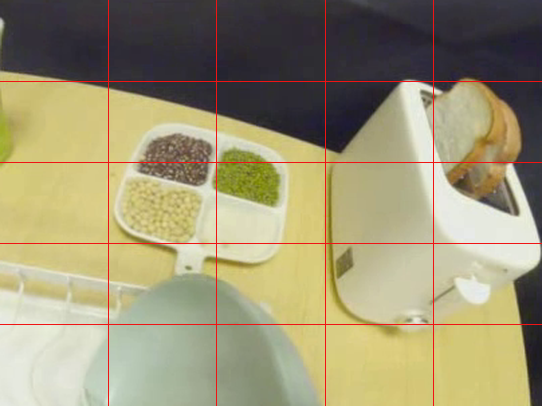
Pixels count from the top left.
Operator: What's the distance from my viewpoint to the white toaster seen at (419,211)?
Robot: roughly 32.6 cm
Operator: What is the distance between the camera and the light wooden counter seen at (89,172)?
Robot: roughly 43.9 cm
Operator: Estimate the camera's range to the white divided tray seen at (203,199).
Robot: roughly 45.4 cm
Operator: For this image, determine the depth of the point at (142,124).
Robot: roughly 52.2 cm
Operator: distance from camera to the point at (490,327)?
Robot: roughly 48.6 cm
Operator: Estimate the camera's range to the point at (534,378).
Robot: roughly 70.9 cm
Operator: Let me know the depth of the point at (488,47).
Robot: roughly 47.3 cm
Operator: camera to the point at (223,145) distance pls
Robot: roughly 52.6 cm
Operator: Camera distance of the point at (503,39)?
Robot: roughly 45.6 cm
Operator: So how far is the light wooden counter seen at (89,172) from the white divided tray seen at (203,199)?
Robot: roughly 13.1 cm
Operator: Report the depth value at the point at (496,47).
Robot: roughly 46.9 cm
